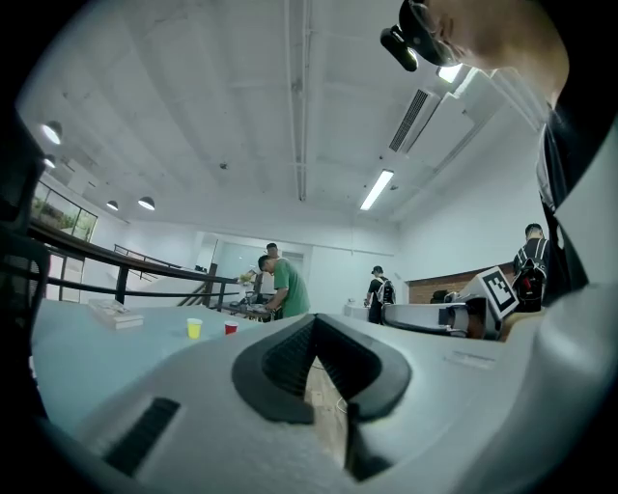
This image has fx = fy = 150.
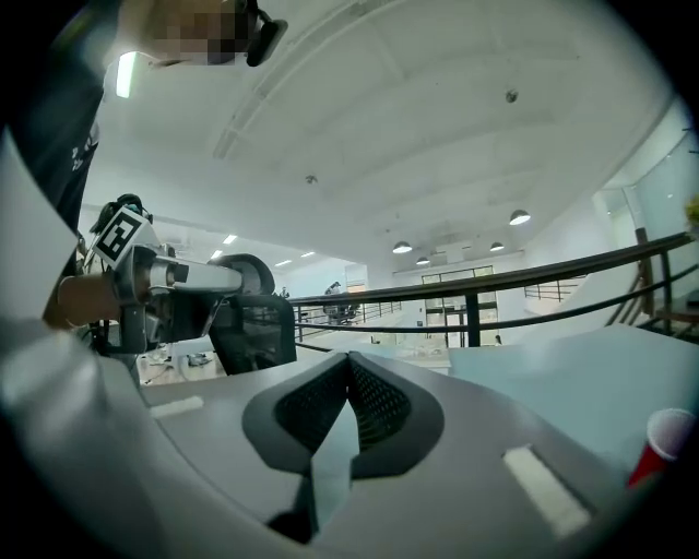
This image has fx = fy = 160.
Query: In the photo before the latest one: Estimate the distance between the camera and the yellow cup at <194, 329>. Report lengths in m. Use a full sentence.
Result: In camera coordinates, the yellow cup at <194, 329> has a depth of 0.49 m.
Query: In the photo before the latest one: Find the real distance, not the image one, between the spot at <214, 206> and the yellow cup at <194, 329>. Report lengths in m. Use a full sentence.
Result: Measured point to point, the spot at <214, 206> and the yellow cup at <194, 329> are 4.44 m apart.
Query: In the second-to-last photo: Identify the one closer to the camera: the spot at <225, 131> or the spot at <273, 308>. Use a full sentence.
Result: Of the spot at <225, 131> and the spot at <273, 308>, nearest the camera position is the spot at <273, 308>.
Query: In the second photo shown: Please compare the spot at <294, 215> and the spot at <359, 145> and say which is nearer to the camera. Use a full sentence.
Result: Between the spot at <294, 215> and the spot at <359, 145>, the one closer to the camera is the spot at <359, 145>.
